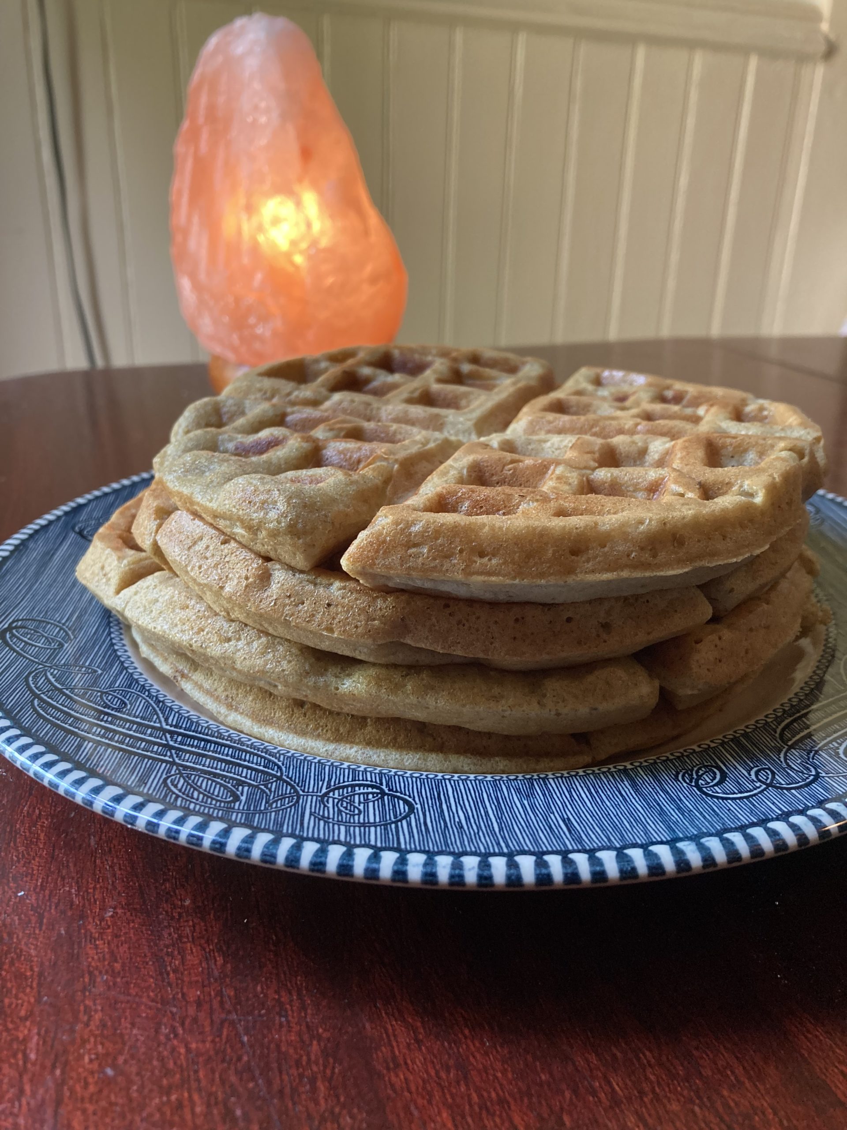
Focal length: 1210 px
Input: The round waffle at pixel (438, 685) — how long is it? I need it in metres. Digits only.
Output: 0.168
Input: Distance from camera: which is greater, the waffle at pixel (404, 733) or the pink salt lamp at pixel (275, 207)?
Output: pink salt lamp
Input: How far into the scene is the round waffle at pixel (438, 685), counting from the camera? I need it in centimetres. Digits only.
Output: 29.2
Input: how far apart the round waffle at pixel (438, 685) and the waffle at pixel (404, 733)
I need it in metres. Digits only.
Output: 0.017
